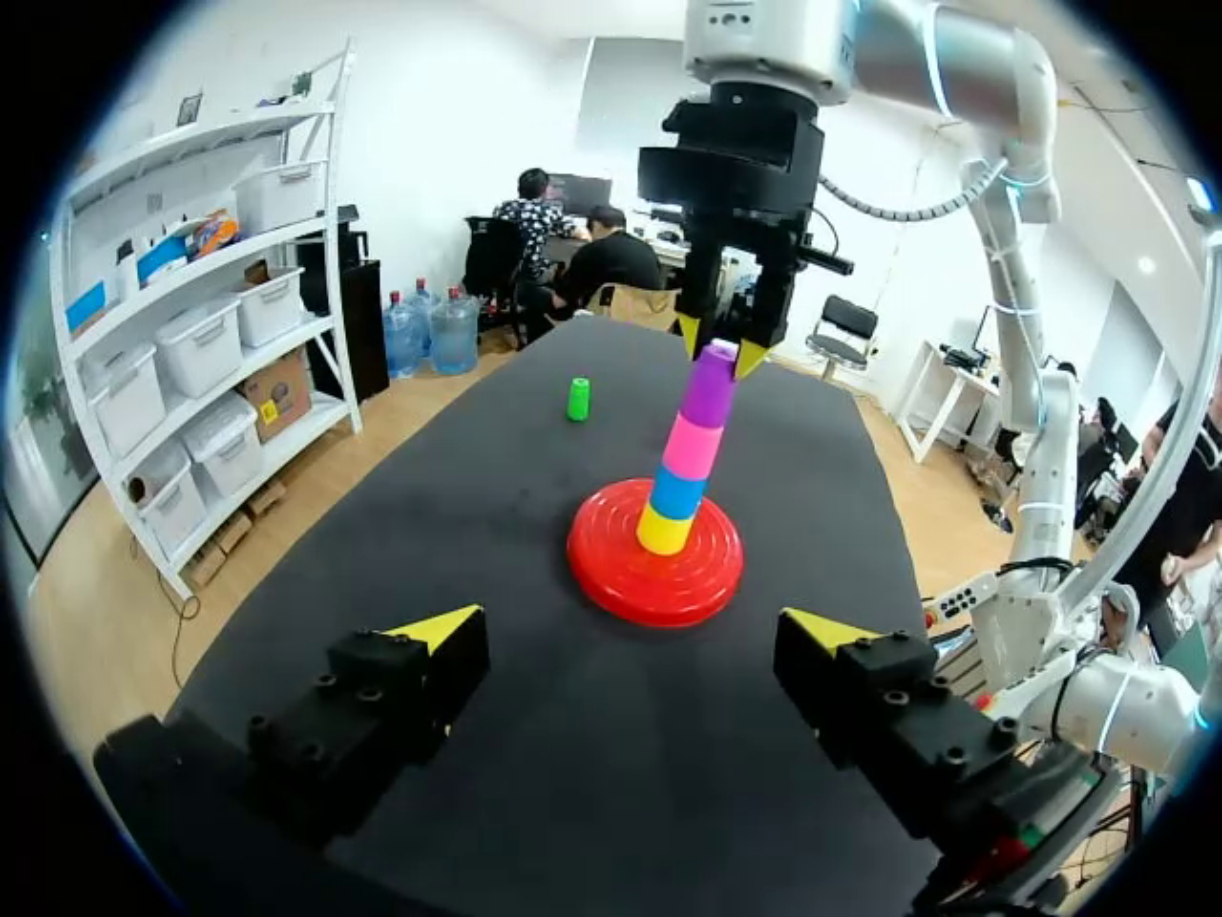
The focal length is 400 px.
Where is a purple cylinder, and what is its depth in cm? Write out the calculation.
Pixel: (711, 386)
Opposite edges: (700, 425), (726, 341)
Span in pixels = √((726 − 700)² + (425 − 341)²) = 88 px
True span ≈ 6.4 cm
Distance = focal length × true span / span in pixels = 400 × 6.4 / 88 = 29.1 cm
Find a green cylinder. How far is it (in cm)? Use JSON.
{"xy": [579, 390], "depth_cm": 53.5}
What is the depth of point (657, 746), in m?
0.241
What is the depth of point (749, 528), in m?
0.447
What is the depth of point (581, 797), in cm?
20.1
